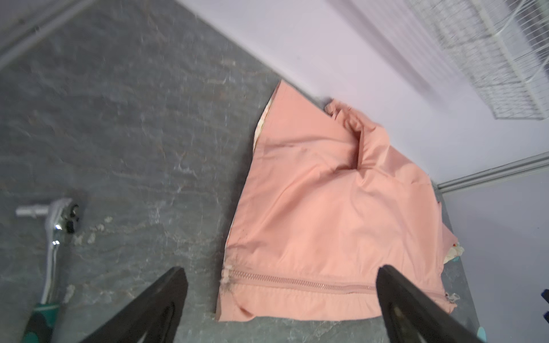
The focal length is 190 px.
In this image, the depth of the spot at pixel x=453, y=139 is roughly 61.1 cm.
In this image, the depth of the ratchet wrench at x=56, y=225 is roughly 18.3 cm.
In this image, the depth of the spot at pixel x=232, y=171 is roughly 32.6 cm.
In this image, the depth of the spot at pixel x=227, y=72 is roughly 40.1 cm.
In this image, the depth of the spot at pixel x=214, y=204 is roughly 29.1 cm.
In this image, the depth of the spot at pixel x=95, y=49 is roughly 28.2 cm.
